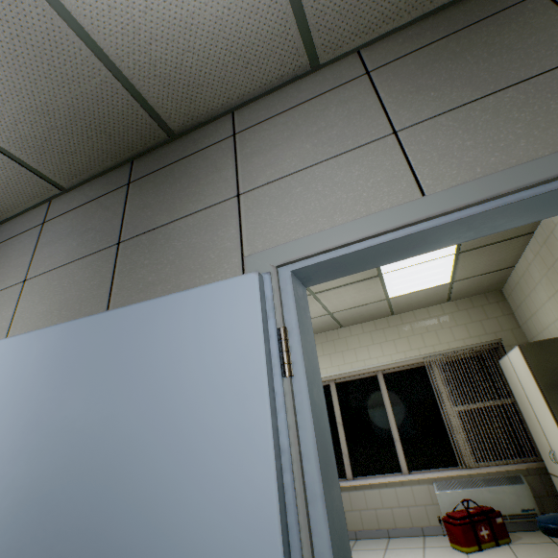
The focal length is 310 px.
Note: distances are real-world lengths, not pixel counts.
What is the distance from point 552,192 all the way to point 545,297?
12.8 feet

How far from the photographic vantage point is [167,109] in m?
1.87

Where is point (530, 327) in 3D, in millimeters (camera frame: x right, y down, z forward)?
(3895, 745, 4660)

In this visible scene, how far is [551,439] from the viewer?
3615mm

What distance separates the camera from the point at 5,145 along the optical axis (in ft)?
6.47

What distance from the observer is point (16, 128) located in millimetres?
1880

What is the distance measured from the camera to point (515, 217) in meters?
1.12

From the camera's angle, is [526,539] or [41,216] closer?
[41,216]

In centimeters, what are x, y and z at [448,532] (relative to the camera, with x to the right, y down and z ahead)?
(219, 326, 402)

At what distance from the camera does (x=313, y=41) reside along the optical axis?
63.3 inches

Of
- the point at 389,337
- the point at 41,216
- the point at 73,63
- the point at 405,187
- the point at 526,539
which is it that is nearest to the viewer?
the point at 405,187

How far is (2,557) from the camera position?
1.10m

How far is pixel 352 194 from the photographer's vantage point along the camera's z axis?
132 cm

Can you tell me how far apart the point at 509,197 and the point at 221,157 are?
1.44m

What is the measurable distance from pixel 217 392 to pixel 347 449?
210 inches

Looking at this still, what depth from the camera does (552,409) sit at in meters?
3.41

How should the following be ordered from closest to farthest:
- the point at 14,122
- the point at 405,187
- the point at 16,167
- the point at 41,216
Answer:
the point at 405,187 → the point at 14,122 → the point at 16,167 → the point at 41,216

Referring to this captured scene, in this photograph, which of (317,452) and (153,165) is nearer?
(317,452)

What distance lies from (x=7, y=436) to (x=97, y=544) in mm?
632

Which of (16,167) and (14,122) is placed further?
(16,167)

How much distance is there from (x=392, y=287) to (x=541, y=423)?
2.42 m

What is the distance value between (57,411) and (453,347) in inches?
223

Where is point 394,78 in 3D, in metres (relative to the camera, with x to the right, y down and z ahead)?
(0.58, -1.01, 1.49)
